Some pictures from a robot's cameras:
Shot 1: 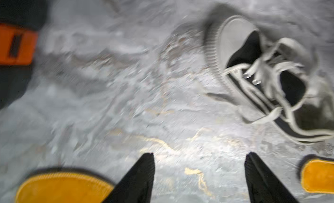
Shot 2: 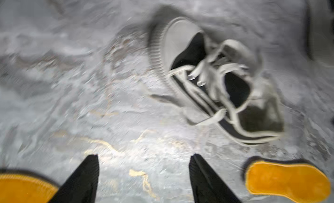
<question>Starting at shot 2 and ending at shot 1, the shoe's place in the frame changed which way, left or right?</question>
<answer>right</answer>
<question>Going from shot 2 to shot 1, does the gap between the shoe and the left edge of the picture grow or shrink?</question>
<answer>grow</answer>
